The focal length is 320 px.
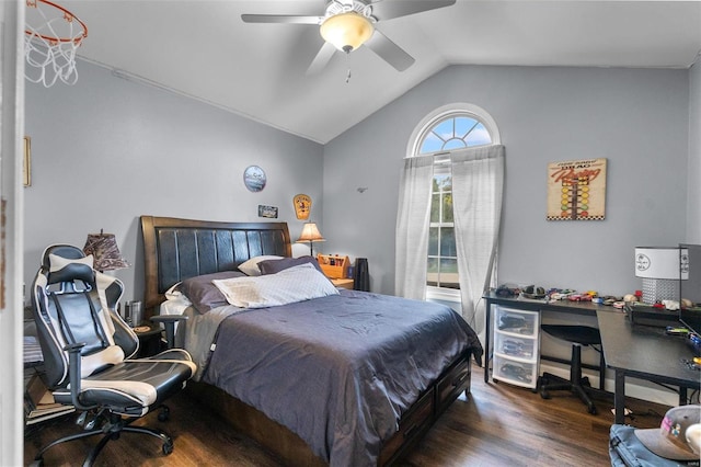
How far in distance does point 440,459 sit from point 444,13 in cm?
332

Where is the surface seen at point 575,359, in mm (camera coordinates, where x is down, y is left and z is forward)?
(1043, -1872, 2678)

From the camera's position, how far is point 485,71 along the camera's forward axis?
3484 mm

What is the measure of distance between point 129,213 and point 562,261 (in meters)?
4.00

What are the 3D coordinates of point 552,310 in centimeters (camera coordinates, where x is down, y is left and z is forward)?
(65, -171, 273)

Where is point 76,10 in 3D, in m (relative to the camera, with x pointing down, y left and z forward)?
(-1.52, 1.88, 2.20)

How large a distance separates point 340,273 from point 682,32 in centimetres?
364

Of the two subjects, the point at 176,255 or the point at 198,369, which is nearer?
the point at 198,369

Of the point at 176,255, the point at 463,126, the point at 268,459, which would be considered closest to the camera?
the point at 268,459

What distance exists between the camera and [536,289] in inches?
121

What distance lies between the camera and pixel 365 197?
4.38 metres

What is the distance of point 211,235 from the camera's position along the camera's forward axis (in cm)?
334

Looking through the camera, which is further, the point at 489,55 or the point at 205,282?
the point at 489,55

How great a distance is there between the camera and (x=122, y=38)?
247cm

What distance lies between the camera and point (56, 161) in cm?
243

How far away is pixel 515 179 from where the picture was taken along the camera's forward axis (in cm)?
332

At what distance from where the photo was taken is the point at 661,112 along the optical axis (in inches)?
105

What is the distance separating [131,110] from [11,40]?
300cm

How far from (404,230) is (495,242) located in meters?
1.04

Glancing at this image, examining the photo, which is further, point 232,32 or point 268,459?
point 232,32

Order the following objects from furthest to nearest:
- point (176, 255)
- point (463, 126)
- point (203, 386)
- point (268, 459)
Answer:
1. point (463, 126)
2. point (176, 255)
3. point (203, 386)
4. point (268, 459)

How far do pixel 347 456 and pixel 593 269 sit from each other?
9.05ft

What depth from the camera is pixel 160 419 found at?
2.28m
